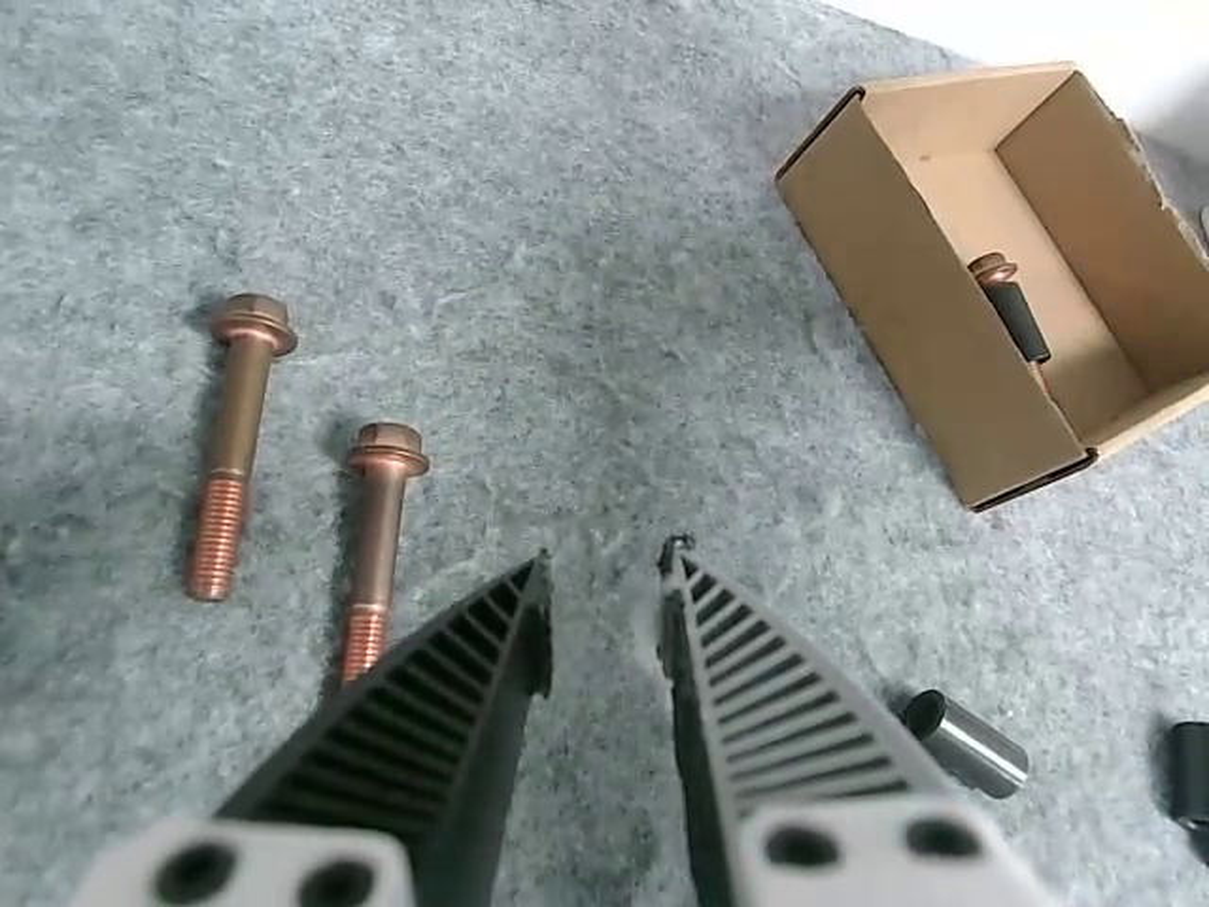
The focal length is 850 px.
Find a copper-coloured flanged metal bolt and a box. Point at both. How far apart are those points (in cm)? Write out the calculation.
Copper-coloured flanged metal bolt: pixel (250, 322), depth ≈ 21.2 cm
Box: pixel (1034, 184), depth ≈ 40.8 cm
Gap in the image plane ≈ 30.7 cm
Depth gap = 40.8 - 21.2 = 19.6 cm
Distance = √(gap in the image plane² + depth gap²) = √(30.7² + 19.6²) = 36.4 cm
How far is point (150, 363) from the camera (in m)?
0.211
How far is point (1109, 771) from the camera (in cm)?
29.2
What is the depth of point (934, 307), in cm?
29.9
